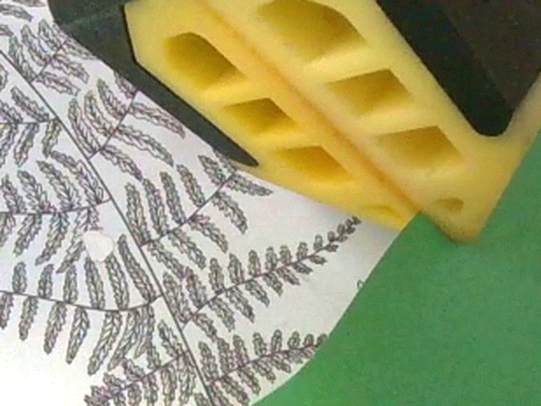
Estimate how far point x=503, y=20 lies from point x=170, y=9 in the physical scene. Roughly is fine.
4 cm.
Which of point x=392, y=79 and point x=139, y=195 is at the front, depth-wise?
Point x=392, y=79.
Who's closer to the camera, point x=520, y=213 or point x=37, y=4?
Point x=520, y=213.
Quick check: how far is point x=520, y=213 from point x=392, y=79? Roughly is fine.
6 cm.
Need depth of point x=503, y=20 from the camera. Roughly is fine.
7 cm.
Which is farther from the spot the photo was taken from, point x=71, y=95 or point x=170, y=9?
Point x=71, y=95.
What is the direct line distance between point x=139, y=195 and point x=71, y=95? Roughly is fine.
3 cm.
